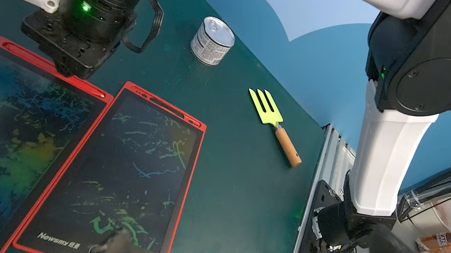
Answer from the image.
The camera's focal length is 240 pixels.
What's the camera's distance to the green fork located at (270, 116)?
A: 11.5 cm
B: 19.1 cm
C: 52.5 cm
D: 31.6 cm
C: 52.5 cm
How far ahead, along the approach direction, is the small can located at (213, 39) from the gripper fingers?
A: 178.2 cm
B: 82.8 cm
C: 383.3 cm
D: 38.5 cm
D: 38.5 cm
